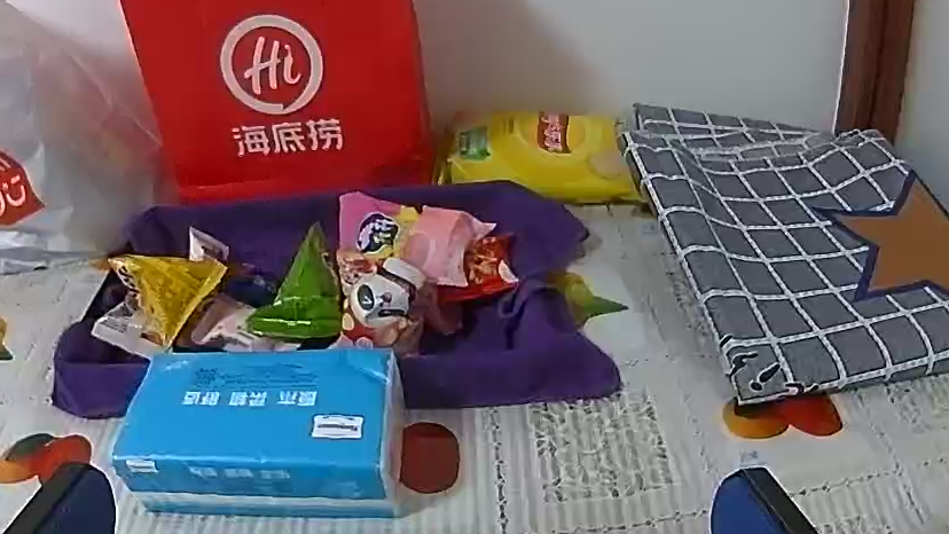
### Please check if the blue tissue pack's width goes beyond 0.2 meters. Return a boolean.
False

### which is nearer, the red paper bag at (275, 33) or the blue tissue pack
blue tissue pack

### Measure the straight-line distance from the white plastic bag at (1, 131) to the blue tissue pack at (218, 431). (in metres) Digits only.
0.345

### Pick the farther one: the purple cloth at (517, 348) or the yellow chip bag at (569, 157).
yellow chip bag

